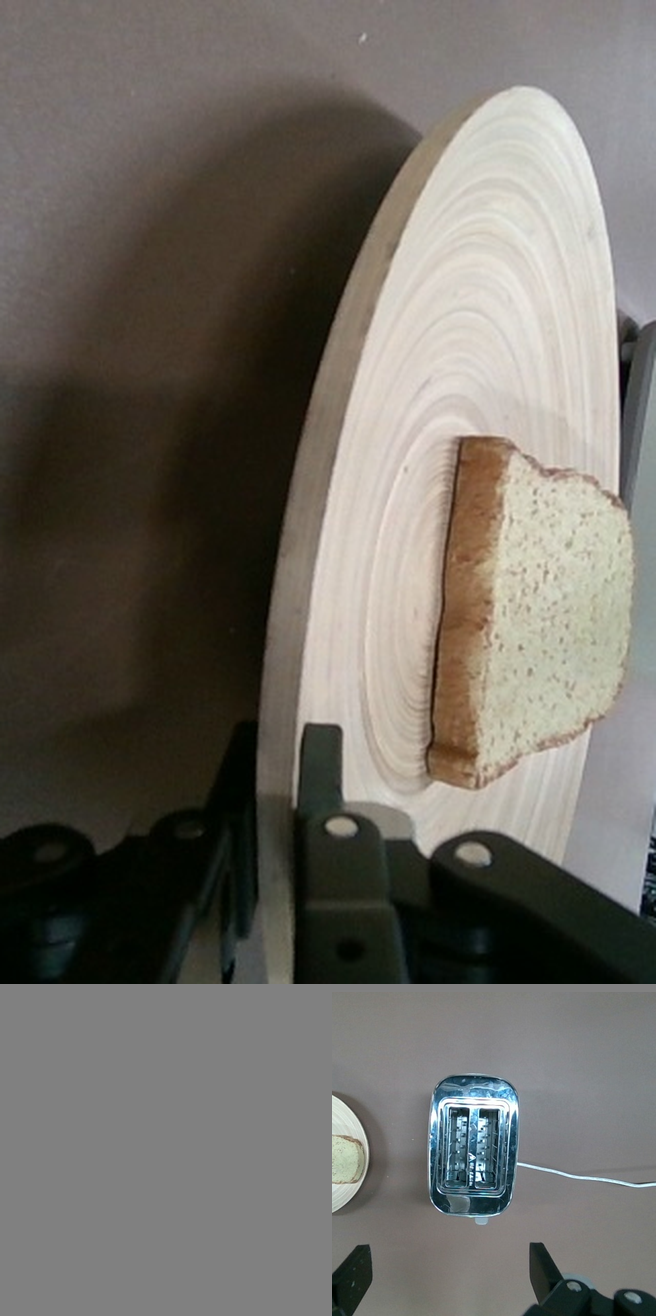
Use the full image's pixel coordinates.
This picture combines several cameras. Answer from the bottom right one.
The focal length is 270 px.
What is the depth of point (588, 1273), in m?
0.68
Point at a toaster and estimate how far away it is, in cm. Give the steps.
Pixel: (474, 1153)
Opposite edges: (473, 1074), (473, 1217)
Apparent span = 1217 - 1074 = 143 px
True span ~ 24.7 cm
Distance from the camera = focal length * true span / apparent span = 270 * 24.7 / 143 = 46.6 cm
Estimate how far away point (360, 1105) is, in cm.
63.8
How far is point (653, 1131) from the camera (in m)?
0.64
